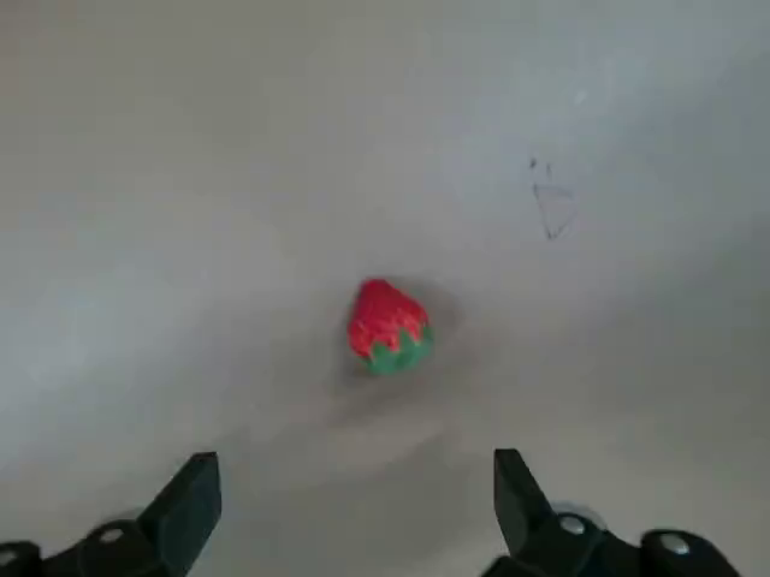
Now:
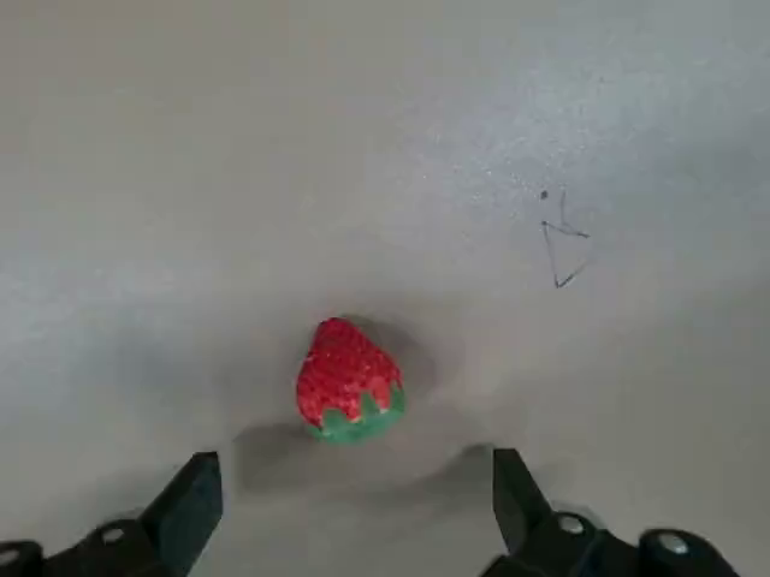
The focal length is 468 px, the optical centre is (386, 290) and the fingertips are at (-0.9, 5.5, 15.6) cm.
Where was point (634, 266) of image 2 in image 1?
[613, 215]
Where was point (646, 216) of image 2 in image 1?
[619, 173]
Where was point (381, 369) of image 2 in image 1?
[412, 312]
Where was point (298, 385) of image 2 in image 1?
[350, 328]
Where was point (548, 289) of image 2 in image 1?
[542, 241]
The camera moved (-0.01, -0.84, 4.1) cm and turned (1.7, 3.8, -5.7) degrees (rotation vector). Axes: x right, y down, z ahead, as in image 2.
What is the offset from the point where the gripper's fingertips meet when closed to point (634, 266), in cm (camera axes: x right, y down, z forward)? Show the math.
In image 1: (613, 215)
Lens distortion: small
Without the rotation = (613, 215) rotated by (-1.7, -3.8, 5.7) degrees = (580, 252)
Parallax in x = 580 - 634 = -54 px
Pixels from centre = 580 - 386 = 194 px
Depth = (focal length × move right - pixels from centre × move ahead) / parallax = (468 × (-0.01) - 194 × 4.1) / (-54) = (-4.68 - 795.4) / (-54) = -800.08 / (-54) = 14.8 cm
Right of the camera = (x - centre x) × depth / focal length = (634 - 386) × 14.8 / 468 = 7.8 cm
Down from the camera = (y - centre y) × depth / focal length = (266 - 290) × 14.8 / 468 = -0.8 cm
Offset = (right, down, depth) - fingertips = (7.8, -0.8, 14.8) - (-0.9, 5.5, 15.6) = (8.7, -6.3, -0.8) cm
Between the fingers? no
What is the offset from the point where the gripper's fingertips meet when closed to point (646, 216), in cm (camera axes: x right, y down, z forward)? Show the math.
In image 1: (619, 173)
Lens distortion: small
Without the rotation = (619, 173) rotated by (-1.7, -3.8, 5.7) degrees = (589, 212)
Parallax in x = 589 - 646 = -57 px
Pixels from centre = 589 - 386 = 203 px
Depth = (focal length × move right - pixels from centre × move ahead) / parallax = (468 × (-0.01) - 203 × 4.1) / (-57) = (-4.68 - 832.3) / (-57) = -836.98 / (-57) = 14.7 cm
Right of the camera = (x - centre x) × depth / focal length = (646 - 386) × 14.7 / 468 = 8.2 cm
Down from the camera = (y - centre y) × depth / focal length = (216 - 290) × 14.7 / 468 = -2.3 cm
Offset = (right, down, depth) - fingertips = (8.2, -2.3, 14.7) - (-0.9, 5.5, 15.6) = (9.1, -7.8, -0.9) cm
Between the fingers? no
